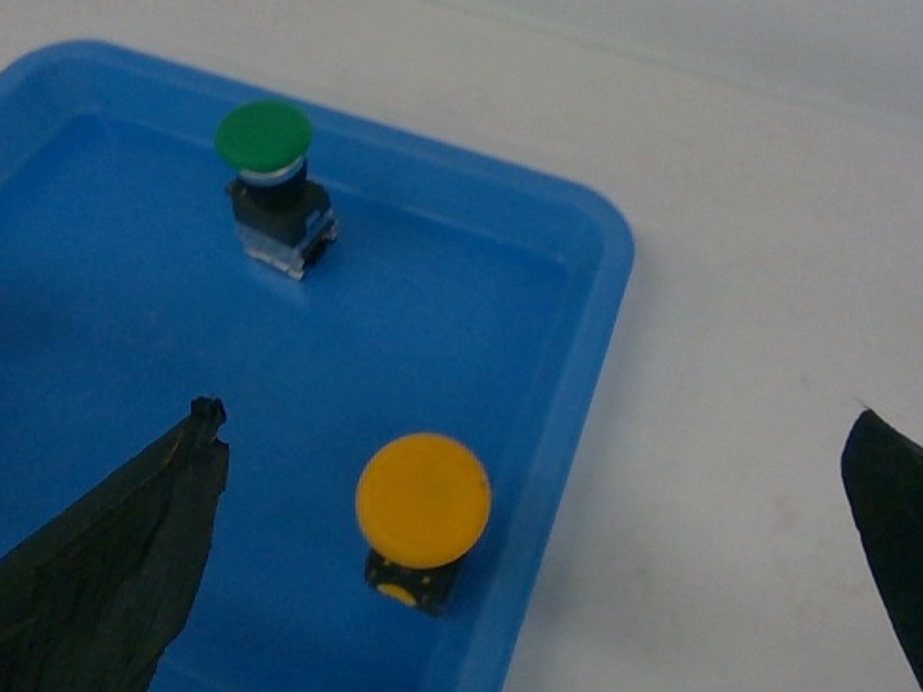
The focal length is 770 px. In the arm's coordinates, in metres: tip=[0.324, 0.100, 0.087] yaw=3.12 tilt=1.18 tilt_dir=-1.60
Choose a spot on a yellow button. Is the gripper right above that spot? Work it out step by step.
Yellow button: at (424, 486)
Going straight down, the gripper lands at: (486, 679)
Error right in the image ≈ -0.020 m
Error up in the image ≈ 0.043 m
Image right, in the arm's axes = (cos(yaw), sin(yaw)) = (cos(3.12), sin(3.12)) = (-1.000, 0.022)
Image up, in the arm's axes = (-sin(yaw), cos(yaw)) = (-0.022, -1.000)
Move = error right * image right + error up * image up = -0.020 * (-1.000, 0.022) + 0.043 * (-0.022, -1.000) = (0.019, -0.043) m
New position = tip + move = (0.324, 0.100) + (0.019, -0.043) = (0.343, 0.057) m
Distance to move = sqrt(0.019^2 + (-0.043)^2) = 0.047 m
Lined up (within 0.02 m)? 0.047 >= 0.02, so no
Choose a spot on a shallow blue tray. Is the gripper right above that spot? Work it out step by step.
Shallow blue tray: at (63, 205)
Going straight down, the gripper lands at: (486, 679)
Error right in the image ≈ -0.208 m
Error up in the image ≈ 0.209 m
Image right, in the arm's axes = (cos(yaw), sin(yaw)) = (cos(3.12), sin(3.12)) = (-1.000, 0.022)
Image up, in the arm's axes = (-sin(yaw), cos(yaw)) = (-0.022, -1.000)
Move = error right * image right + error up * image up = -0.208 * (-1.000, 0.022) + 0.209 * (-0.022, -1.000) = (0.203, -0.214) m
New position = tip + move = (0.324, 0.100) + (0.203, -0.214) = (0.527, -0.114) m
Distance to move = sqrt(0.203^2 + (-0.214)^2) = 0.295 m
Lined up (within 0.02 m)? 0.295 >= 0.02, so no
